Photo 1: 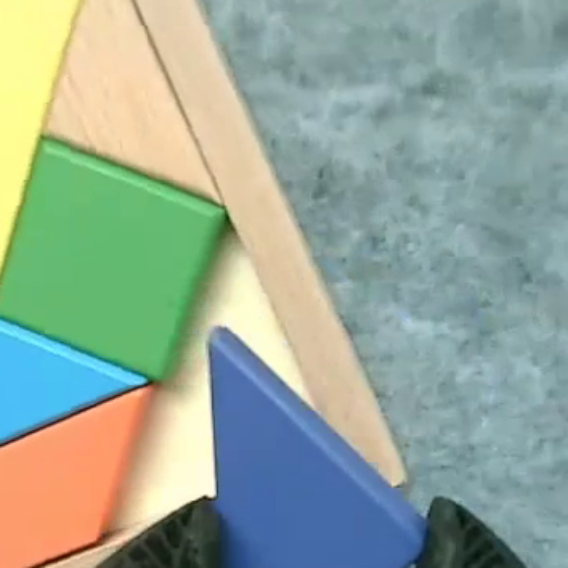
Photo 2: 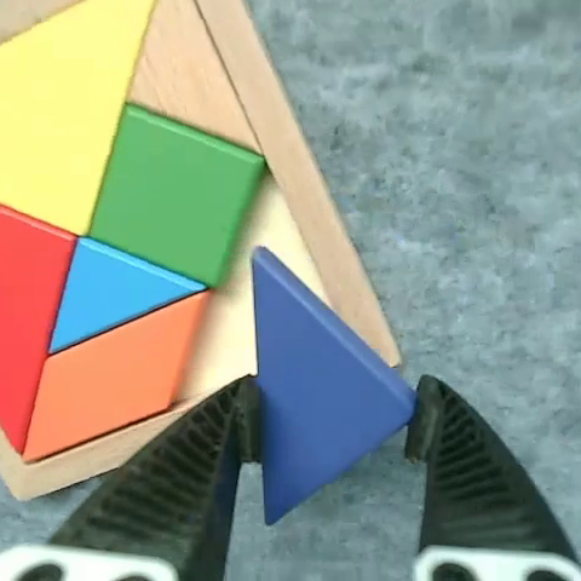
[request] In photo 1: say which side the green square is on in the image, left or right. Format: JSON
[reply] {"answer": "left"}
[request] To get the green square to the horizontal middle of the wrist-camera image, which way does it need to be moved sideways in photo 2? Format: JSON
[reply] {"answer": "right"}
